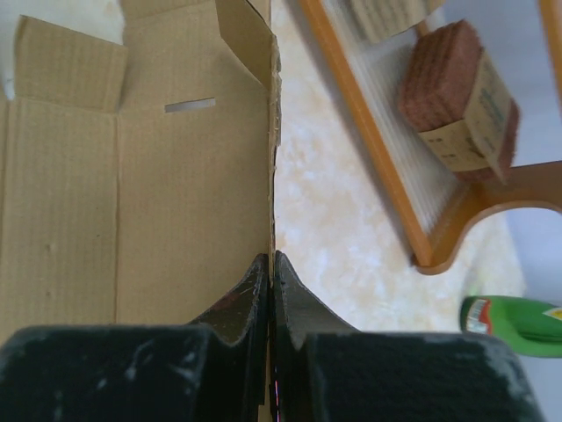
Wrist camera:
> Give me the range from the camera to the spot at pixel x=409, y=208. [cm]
34.2
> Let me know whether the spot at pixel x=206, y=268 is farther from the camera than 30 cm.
no
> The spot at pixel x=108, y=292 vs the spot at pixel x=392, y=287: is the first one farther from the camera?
no
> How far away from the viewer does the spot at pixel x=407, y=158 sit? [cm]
38.4
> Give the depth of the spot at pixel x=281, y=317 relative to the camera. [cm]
8.2
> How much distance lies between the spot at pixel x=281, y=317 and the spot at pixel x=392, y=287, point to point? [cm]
30.1
